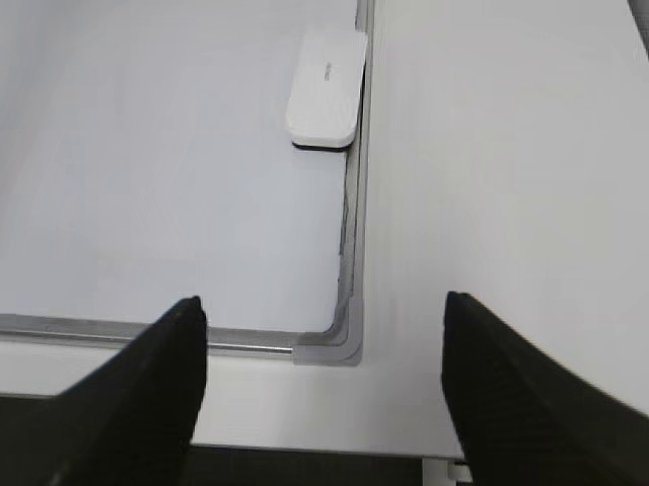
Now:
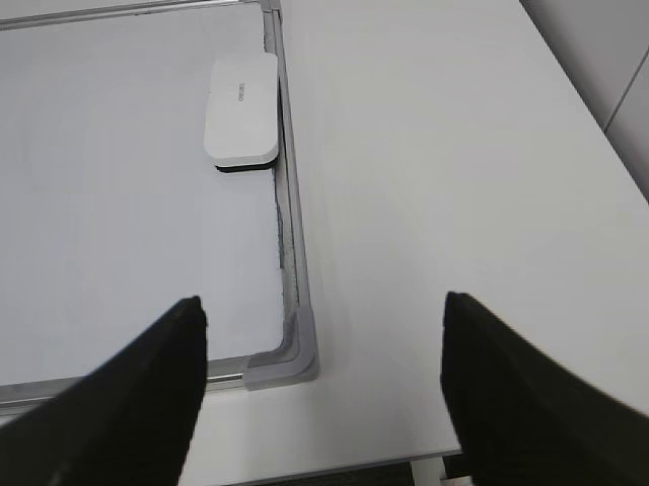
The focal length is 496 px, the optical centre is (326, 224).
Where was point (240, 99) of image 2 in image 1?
[326, 79]
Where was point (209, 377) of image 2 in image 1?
[261, 345]
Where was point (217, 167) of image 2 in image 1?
[293, 143]
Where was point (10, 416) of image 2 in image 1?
[82, 346]
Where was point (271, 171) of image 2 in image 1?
[343, 155]
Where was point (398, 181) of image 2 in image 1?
[468, 186]
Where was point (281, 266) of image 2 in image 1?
[340, 252]
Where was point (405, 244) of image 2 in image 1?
[464, 251]
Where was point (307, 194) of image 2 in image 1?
[376, 185]
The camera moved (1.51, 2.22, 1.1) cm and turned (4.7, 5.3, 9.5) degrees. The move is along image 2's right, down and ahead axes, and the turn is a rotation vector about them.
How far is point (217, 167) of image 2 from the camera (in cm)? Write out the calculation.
In image 1: (293, 143)
Lens distortion: small
With the camera's turn undone = (293, 143) rotated by (-4.7, -5.3, -9.5) degrees = (238, 194)
Shift in y = 194 - 167 = 27 px
Pixels from centre = 194 - 224 = -30 px
Depth = (focal length · move down - pixels from centre · move ahead) / shift = (496 · 2.22 - (-30) · 1.1) / 27 = (1101.12 - (-33)) / 27 = 1134.12 / 27 = 42.0 cm
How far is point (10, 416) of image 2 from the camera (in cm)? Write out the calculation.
In image 1: (82, 346)
Lens distortion: small
With the camera's turn undone = (82, 346) rotated by (-4.7, -5.3, -9.5) degrees = (44, 444)
Shift in x = 44 - 10 = 34 px
Pixels from centre = 44 - 326 = -282 px
Depth = (focal length · move right - pixels from centre · move ahead) / shift = (496 · 1.51 - (-282) · 1.1) / 34 = (748.96 - (-310.2)) / 34 = 1059.16 / 34 = 31.2 cm
